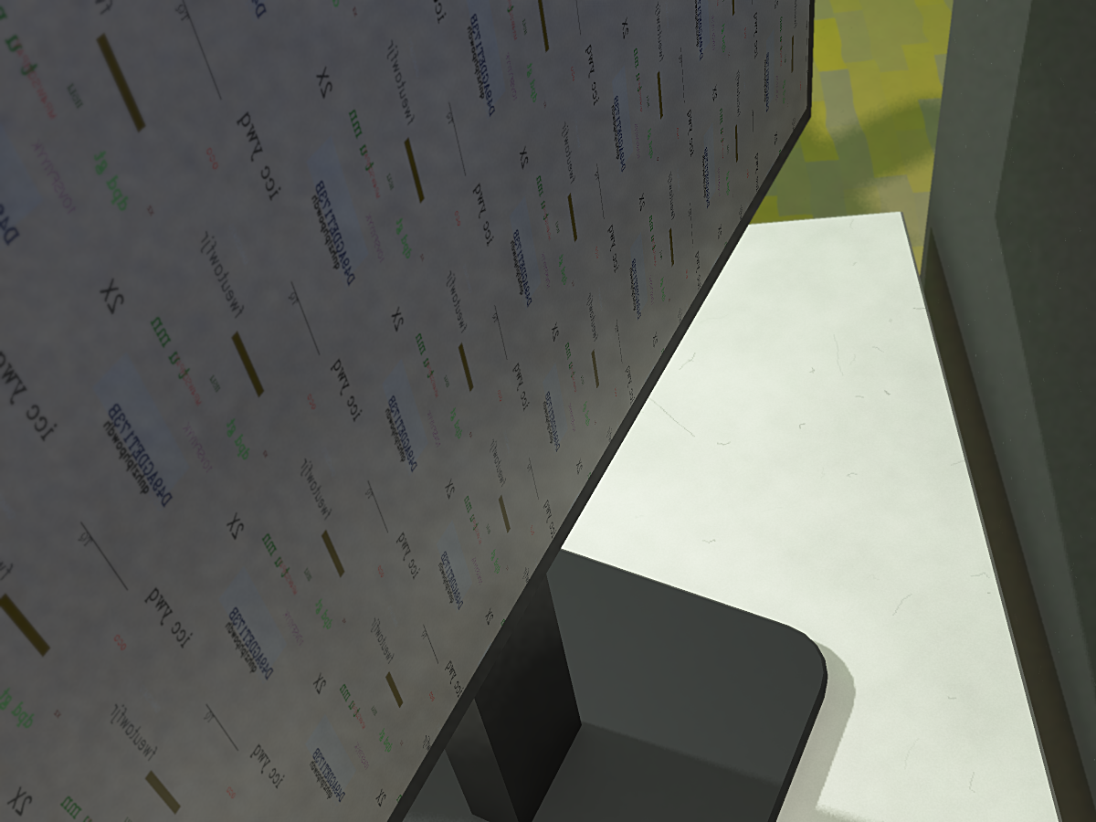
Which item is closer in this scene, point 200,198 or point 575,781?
point 200,198

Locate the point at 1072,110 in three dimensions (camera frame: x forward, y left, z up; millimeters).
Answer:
(475, -203, 116)

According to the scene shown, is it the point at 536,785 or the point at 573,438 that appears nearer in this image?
the point at 573,438

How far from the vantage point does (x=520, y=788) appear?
488 millimetres

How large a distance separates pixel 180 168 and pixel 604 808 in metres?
0.37

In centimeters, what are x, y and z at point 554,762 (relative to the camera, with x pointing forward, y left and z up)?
(51.8, -0.3, -14.8)

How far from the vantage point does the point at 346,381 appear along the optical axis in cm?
28.0

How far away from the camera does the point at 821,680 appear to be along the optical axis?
21.13 inches

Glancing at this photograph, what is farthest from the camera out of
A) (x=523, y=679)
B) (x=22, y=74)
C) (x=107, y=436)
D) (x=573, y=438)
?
(x=523, y=679)

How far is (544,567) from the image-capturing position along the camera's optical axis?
42.3 cm

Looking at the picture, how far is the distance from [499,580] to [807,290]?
15.19 inches

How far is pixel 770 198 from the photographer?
2030mm

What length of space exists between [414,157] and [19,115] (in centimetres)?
11.1

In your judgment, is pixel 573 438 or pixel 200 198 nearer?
pixel 200 198

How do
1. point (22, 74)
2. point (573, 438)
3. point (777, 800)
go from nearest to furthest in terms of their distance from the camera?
point (22, 74)
point (573, 438)
point (777, 800)

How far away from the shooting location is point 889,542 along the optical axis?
1.940ft

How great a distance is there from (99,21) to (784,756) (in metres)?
0.42

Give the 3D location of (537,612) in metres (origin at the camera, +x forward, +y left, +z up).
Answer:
(0.454, 0.004, -0.074)

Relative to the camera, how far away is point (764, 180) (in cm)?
53.8

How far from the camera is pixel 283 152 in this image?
0.24m

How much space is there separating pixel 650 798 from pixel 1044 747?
0.20m

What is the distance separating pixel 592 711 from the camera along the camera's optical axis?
541 millimetres

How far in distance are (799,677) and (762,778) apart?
0.05m
